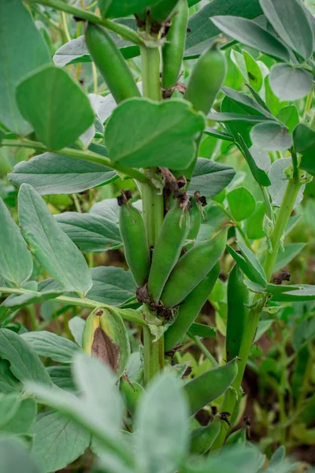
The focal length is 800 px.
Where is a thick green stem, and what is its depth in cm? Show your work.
Position in the image: (152, 205)
Endpoints: (152, 49), (152, 375)
Span in pixels = 375 - 49 = 326 px
Physical span ≈ 22.6 cm
Distance from the camera = focal length · physical span / span in pixels = 800 · 22.6 / 326 = 55.5 cm
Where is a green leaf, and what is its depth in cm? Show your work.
Position in the image: (51, 243)
Endpoints: (20, 188), (84, 293)
Span in pixels = √((84 - 20)² + (293 - 188)²) = 123 px
Physical span ≈ 8.6 cm
Distance from the camera = focal length · physical span / span in pixels = 800 · 8.6 / 123 = 55.9 cm
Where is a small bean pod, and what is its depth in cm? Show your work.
Position in the image: (168, 248)
Endpoints: (153, 299), (181, 207)
Span in pixels = √((181 - 153)² + (299 - 207)²) = 96 px
Physical span ≈ 6.4 cm
Distance from the camera = focal length · physical span / span in pixels = 800 · 6.4 / 96 = 53.3 cm
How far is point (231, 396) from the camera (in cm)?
66.1
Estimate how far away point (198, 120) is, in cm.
45.0
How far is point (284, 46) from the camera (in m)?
0.532
